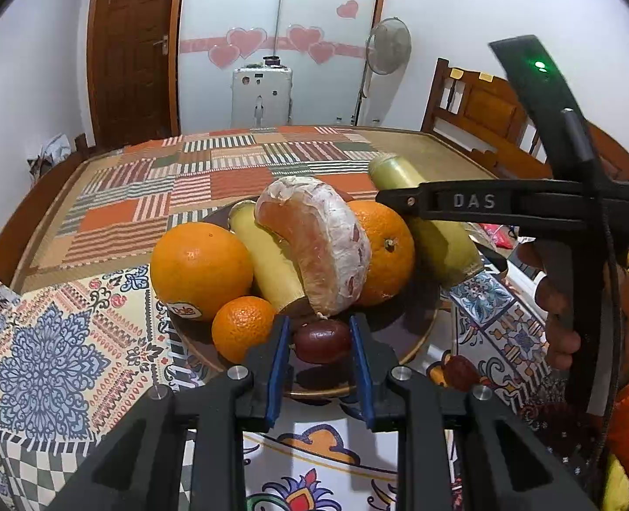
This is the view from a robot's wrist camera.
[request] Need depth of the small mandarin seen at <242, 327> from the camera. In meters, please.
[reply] 0.120 meters
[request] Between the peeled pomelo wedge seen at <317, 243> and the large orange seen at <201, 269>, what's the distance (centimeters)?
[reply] 6.0 centimeters
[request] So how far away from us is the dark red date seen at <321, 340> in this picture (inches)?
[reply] 4.4 inches
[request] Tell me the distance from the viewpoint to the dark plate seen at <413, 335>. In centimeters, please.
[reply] 14.8 centimeters
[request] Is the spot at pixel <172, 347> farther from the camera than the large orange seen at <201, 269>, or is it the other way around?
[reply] the spot at pixel <172, 347>
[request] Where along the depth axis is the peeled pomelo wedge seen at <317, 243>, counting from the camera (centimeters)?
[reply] 12.6 centimeters
